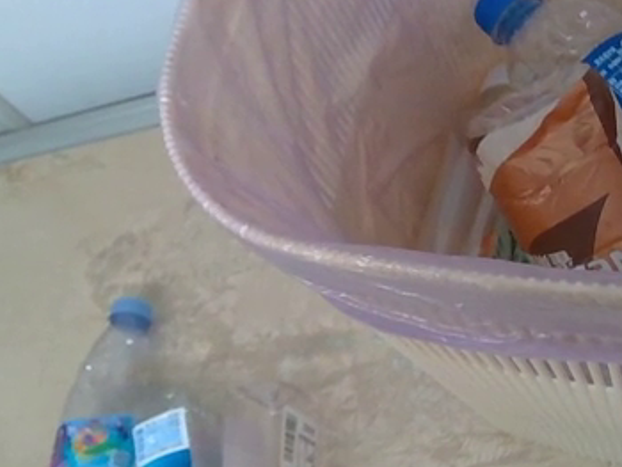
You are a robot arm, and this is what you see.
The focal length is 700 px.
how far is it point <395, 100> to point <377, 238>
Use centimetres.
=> That's roughly 7.1 cm.
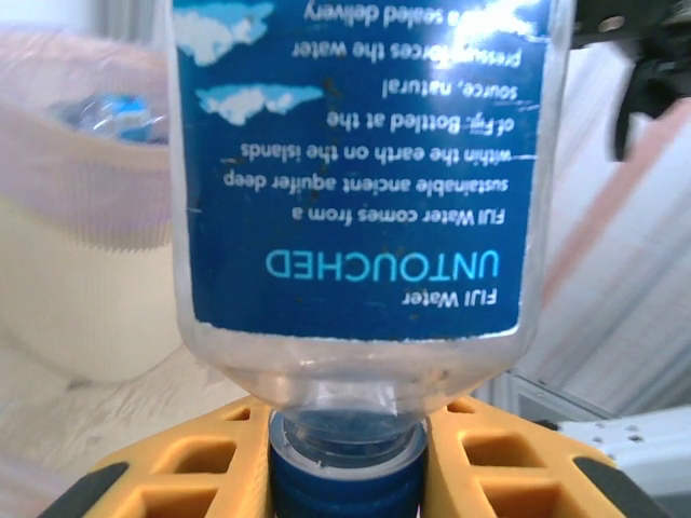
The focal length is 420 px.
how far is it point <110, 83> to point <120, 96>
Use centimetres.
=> That's roughly 12.4 cm.
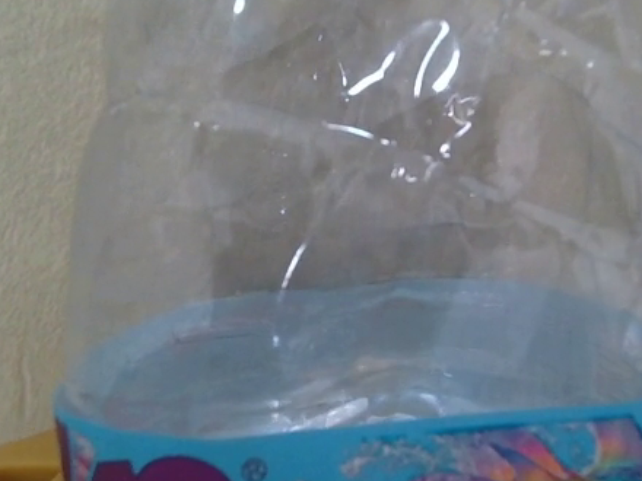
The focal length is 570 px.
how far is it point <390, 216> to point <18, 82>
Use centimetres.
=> That's roughly 6.0 cm.
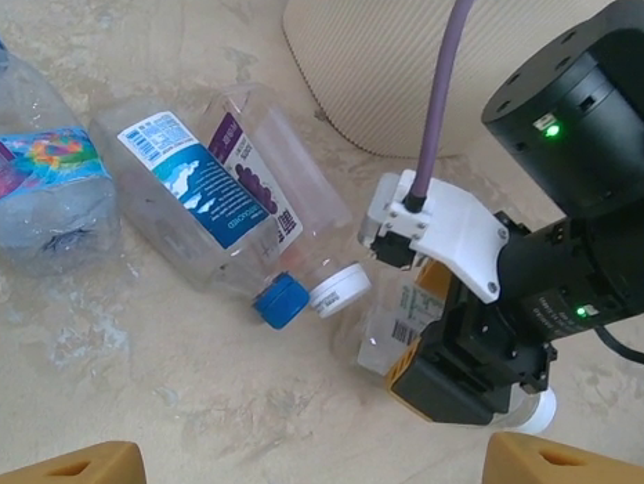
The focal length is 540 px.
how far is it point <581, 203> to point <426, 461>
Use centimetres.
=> That's roughly 20.9 cm.
